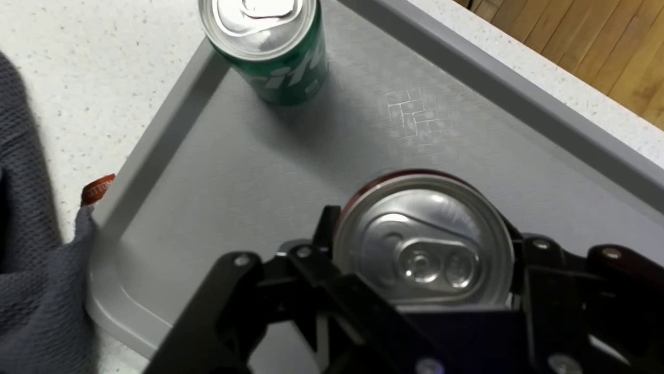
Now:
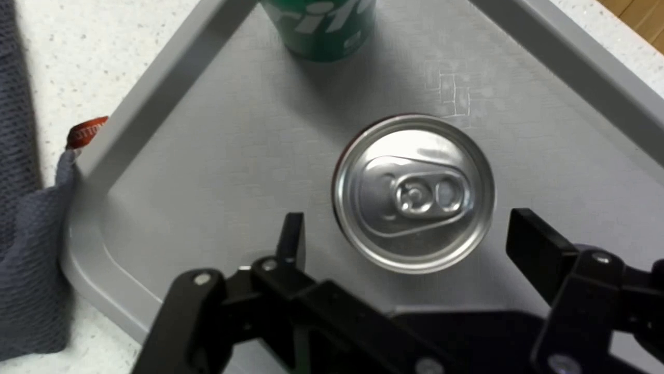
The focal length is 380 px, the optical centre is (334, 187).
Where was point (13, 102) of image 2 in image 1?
[32, 171]
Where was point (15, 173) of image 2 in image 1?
[39, 232]
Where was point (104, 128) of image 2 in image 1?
[113, 184]
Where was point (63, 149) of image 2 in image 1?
[78, 206]
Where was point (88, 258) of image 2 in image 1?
[108, 298]
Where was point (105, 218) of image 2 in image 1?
[119, 261]
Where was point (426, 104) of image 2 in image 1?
[381, 130]
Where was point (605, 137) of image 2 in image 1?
[529, 139]
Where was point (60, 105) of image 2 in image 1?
[72, 169]
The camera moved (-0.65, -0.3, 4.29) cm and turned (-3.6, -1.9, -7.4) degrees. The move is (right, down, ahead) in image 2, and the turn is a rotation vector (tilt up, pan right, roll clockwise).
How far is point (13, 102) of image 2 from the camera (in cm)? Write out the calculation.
Same point in image 1: (32, 171)
Lens distortion: small
With the camera's turn undone = (32, 171) rotated by (3.6, 1.9, 7.4) degrees = (56, 110)
Disparity in x = 56 - 13 = 43 px
Pixels from centre = 56 - 334 = -278 px
Depth = (focal length * move right - pixels from centre * move ahead) / disparity = (380 * (-0.65) - (-278) * 4.29) / 43 = (-247 - (-1192.62)) / 43 = 945.62 / 43 = 22.0 cm
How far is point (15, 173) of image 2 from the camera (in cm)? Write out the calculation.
Same point in image 1: (39, 232)
Lens distortion: small
With the camera's turn undone = (39, 232) rotated by (3.6, 1.9, 7.4) degrees = (58, 171)
Disparity in x = 58 - 15 = 43 px
Pixels from centre = 58 - 334 = -276 px
Depth = (focal length * move right - pixels from centre * move ahead) / disparity = (380 * (-0.65) - (-276) * 4.29) / 43 = (-247 - (-1184.04)) / 43 = 937.04 / 43 = 21.8 cm
